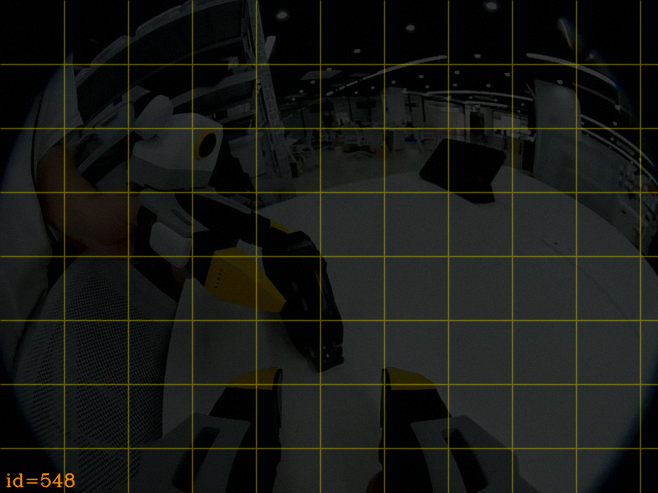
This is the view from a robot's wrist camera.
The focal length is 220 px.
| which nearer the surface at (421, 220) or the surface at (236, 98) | the surface at (421, 220) |
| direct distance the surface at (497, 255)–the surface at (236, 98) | 137.5 cm |
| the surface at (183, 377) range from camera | 16.0 cm |
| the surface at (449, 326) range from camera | 17.4 cm |
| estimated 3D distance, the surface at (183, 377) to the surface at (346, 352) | 16.9 cm |
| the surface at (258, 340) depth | 19.5 cm |
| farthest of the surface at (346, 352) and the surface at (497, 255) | the surface at (497, 255) |
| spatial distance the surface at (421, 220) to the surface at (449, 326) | 20.9 cm |
